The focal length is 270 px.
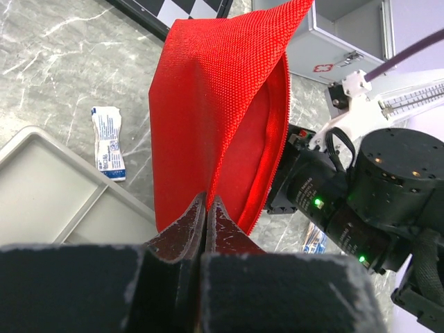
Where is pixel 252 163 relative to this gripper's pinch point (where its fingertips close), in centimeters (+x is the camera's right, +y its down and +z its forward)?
(2.7, -2.1, 3.8)

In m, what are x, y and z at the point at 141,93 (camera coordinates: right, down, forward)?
(-0.098, -0.093, 0.336)

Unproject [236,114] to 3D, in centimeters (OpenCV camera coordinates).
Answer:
(0.7, -2.4, 12.1)

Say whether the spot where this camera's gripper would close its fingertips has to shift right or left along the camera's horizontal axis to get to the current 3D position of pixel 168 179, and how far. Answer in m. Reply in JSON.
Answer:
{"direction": "left", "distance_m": 0.033}

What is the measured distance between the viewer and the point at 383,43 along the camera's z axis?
0.51m

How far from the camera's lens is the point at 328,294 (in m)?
0.03

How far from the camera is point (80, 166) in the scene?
268 millimetres

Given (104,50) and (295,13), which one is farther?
(104,50)

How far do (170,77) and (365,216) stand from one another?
172 mm

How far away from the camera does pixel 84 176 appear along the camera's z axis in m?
0.29

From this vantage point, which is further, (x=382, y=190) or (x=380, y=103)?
(x=380, y=103)

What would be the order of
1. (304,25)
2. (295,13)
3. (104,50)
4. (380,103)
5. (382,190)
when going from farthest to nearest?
1. (380,103)
2. (304,25)
3. (104,50)
4. (382,190)
5. (295,13)

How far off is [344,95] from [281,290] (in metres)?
0.26

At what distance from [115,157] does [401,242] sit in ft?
0.93

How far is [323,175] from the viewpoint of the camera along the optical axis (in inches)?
10.26

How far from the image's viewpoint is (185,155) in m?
0.17

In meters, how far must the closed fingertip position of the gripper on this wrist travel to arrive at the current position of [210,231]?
0.06

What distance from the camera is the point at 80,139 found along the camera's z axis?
29.2 centimetres

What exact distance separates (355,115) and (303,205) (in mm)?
100

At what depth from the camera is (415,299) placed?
0.626ft

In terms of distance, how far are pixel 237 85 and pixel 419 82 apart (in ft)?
1.81

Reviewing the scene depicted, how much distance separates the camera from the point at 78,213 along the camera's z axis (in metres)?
0.28

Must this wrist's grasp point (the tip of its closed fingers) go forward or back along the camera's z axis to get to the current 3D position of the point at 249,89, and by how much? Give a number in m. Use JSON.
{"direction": "back", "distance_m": 0.030}

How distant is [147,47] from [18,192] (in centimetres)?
22.1

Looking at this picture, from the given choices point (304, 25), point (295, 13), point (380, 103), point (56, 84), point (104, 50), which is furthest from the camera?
point (380, 103)

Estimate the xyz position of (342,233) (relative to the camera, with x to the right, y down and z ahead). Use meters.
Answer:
(0.106, 0.056, 0.235)

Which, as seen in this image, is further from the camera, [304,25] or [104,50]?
[304,25]
